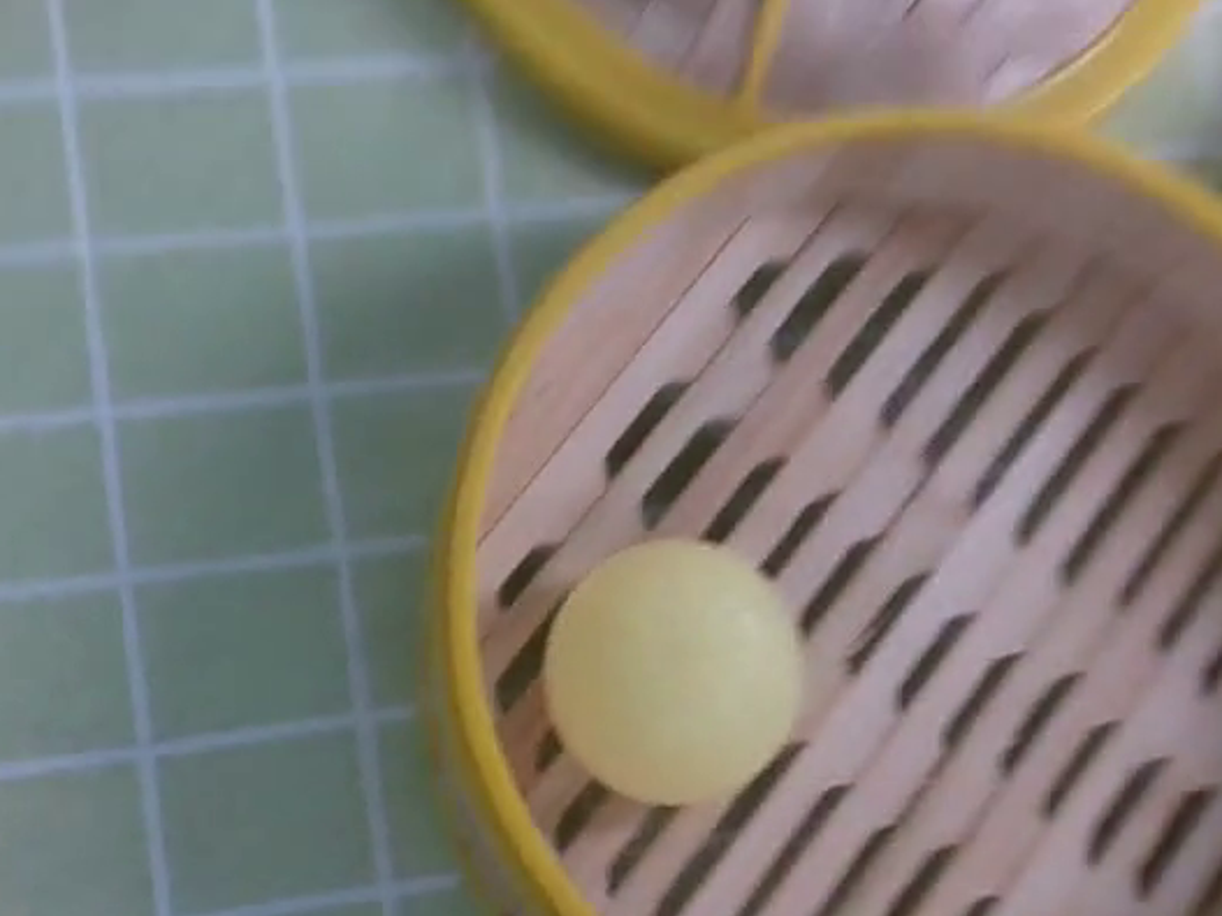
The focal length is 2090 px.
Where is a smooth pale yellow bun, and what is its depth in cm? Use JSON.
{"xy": [678, 659], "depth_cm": 41.0}
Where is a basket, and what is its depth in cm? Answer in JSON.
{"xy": [935, 362], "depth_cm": 48.1}
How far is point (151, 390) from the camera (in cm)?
46.3
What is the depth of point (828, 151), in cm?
44.6
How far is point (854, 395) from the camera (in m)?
0.461
